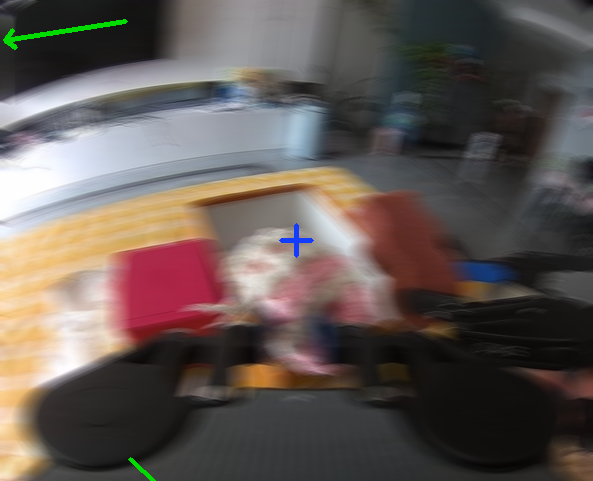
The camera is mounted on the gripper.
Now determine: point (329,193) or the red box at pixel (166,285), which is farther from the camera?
point (329,193)
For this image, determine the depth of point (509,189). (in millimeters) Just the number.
2466
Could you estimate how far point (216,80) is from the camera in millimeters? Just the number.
1605
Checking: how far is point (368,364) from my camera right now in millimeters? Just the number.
74
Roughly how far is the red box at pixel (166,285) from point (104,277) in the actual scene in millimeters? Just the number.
122
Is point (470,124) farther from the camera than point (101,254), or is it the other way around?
point (470,124)
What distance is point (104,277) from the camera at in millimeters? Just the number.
291
